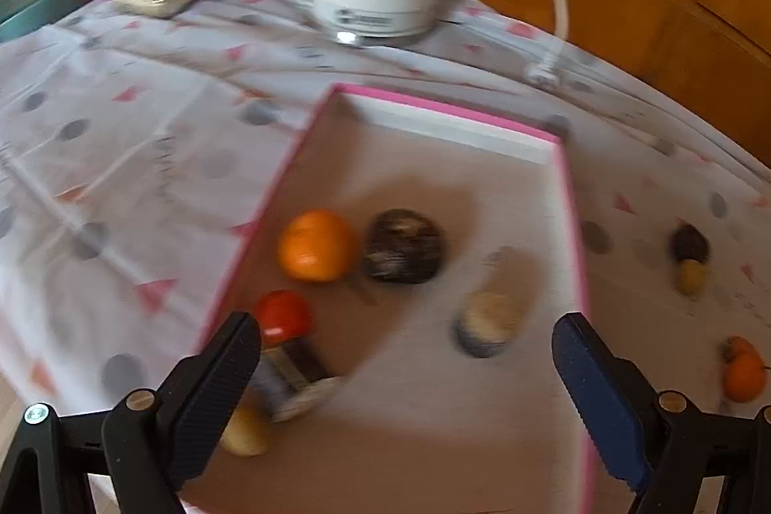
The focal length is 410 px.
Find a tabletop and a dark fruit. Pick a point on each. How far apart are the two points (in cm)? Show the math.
Tabletop: pixel (77, 151), depth ≈ 25.6 cm
Dark fruit: pixel (403, 247), depth ≈ 22.0 cm
Offset across the image ≈ 28.0 cm
Depth offset = 25.6 - 22.0 = 3.6 cm
Straight-line distance = √(offset across the image² + depth offset²) = √(28.0² + 3.6²) = 28.2 cm
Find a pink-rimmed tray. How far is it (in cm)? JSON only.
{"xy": [568, 203], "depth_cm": 26.4}
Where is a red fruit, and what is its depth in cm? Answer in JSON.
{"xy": [285, 316], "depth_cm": 18.3}
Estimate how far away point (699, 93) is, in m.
0.427
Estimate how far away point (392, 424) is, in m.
0.178
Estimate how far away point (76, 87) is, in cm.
31.0
